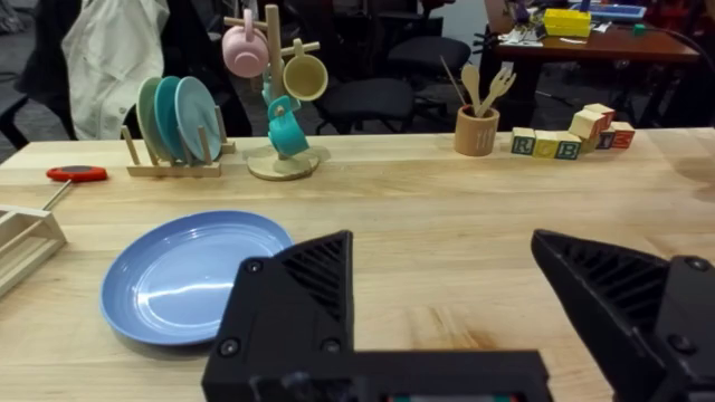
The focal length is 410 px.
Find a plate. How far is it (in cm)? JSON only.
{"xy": [170, 277], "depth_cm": 40.3}
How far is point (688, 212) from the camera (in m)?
0.494
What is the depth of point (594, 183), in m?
0.544
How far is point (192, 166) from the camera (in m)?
0.565
